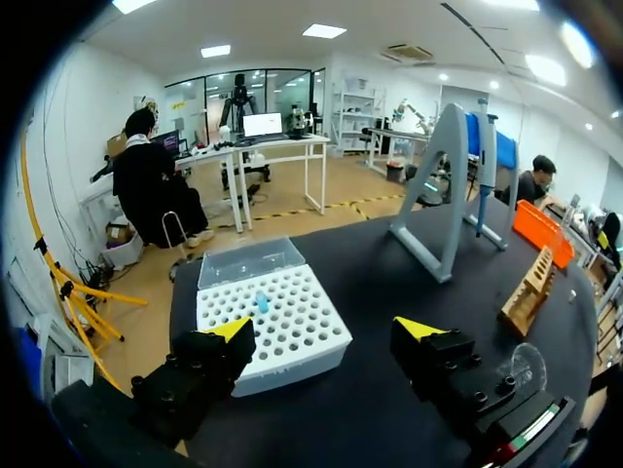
### How far is point x=436, y=175 from where the picture was taken (meters)? Round it. Just the number.
2.5

### closest to cam between point x=415, y=155 and point x=301, y=315?
point x=301, y=315

### Compare the depth of point x=202, y=319 and point x=412, y=79; which is closer to the camera?
point x=202, y=319

### From where this photo was taken, how far away is point x=247, y=245 (meters)? Round it. Just the number.
0.3

### How far is point x=436, y=175 away from point x=202, y=319 (meters)? Round it. Just the number.
3.1

### From the camera, how far is point x=413, y=93 (meters)? Round it. Just the number.
4.1

### Point x=301, y=315 to point x=415, y=155, how far (meters)? Round it. Just the number.
5.2

